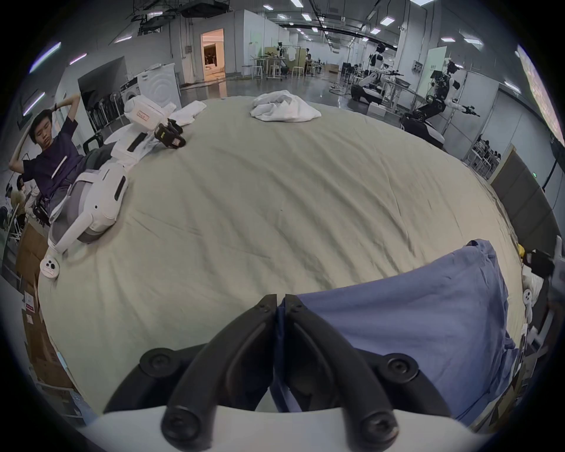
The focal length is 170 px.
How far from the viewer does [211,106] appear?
1.877ft

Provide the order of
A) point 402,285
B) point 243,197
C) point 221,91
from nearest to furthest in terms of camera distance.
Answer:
point 402,285, point 243,197, point 221,91

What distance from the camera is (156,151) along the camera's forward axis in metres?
0.354

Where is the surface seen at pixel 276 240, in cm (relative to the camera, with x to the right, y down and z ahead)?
(-0.8, 1.8, 21.1)

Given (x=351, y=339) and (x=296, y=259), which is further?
(x=296, y=259)

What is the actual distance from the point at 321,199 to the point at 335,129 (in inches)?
12.70

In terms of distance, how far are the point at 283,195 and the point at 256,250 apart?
0.101 meters

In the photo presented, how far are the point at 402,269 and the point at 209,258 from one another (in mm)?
261

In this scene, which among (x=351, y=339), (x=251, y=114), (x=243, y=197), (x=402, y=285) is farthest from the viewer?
(x=251, y=114)

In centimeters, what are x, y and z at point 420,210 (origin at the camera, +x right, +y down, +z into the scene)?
(28.0, -3.3, 26.1)

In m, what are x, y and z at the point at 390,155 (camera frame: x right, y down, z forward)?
(0.300, -0.200, 0.377)

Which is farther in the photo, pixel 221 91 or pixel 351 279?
pixel 221 91

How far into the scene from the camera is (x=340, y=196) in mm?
262

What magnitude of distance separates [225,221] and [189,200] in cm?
8.4

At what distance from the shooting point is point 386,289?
6.43 inches

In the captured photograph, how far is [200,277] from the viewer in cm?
17.8

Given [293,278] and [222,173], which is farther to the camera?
[222,173]

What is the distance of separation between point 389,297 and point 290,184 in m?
0.221

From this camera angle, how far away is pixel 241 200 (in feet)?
0.812

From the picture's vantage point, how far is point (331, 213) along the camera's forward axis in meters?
0.240

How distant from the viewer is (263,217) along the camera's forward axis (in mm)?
231

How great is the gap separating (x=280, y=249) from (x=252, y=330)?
137mm

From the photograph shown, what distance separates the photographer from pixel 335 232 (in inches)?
8.71
